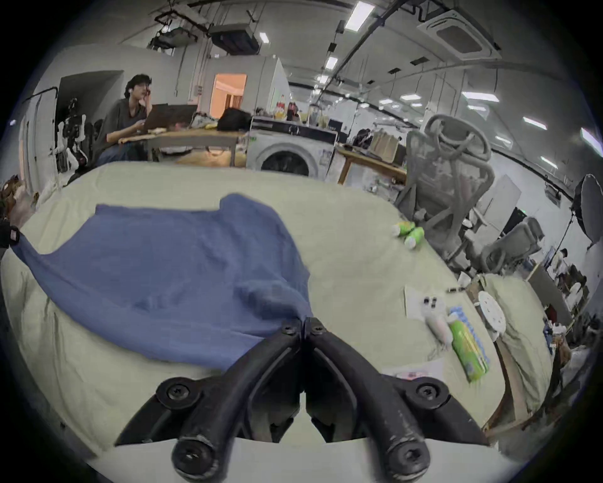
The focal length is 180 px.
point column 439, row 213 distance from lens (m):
0.731
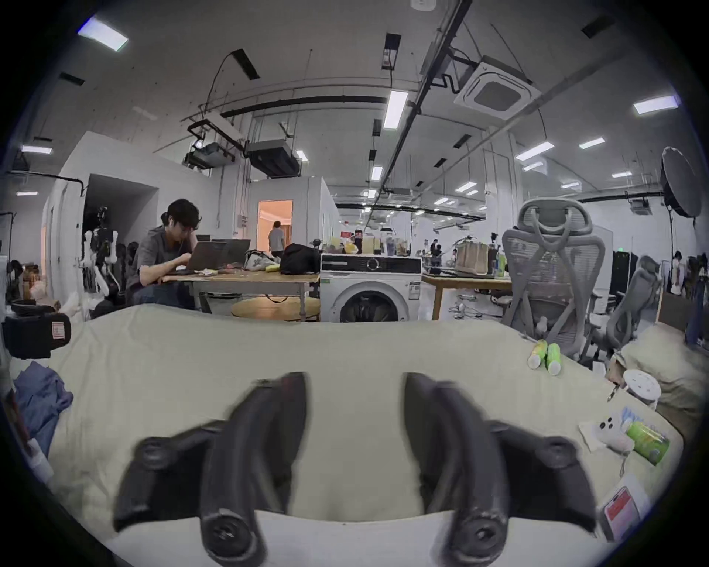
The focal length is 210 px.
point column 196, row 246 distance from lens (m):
0.912
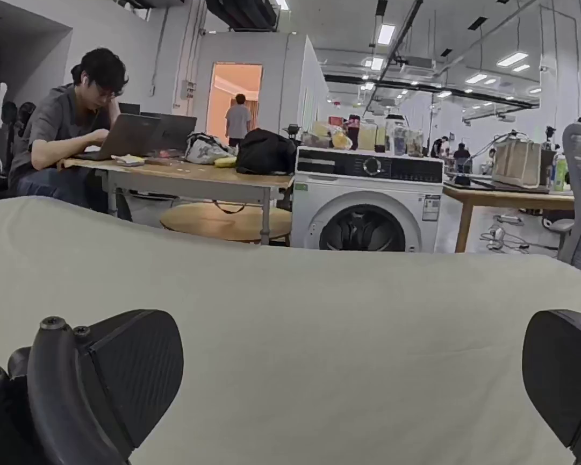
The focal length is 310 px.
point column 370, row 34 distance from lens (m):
6.018
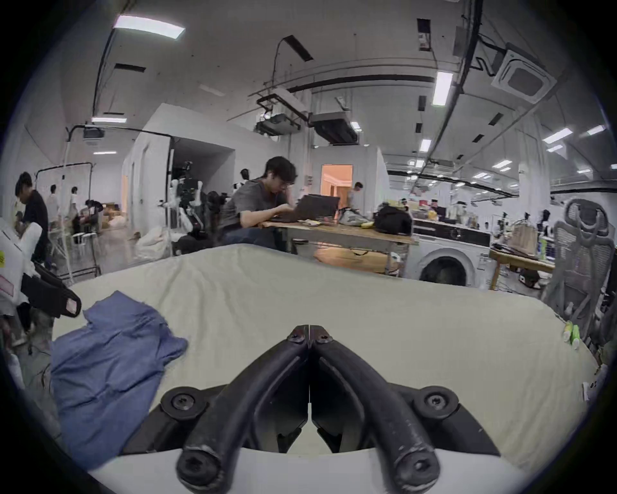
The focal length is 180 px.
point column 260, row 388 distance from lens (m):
0.054
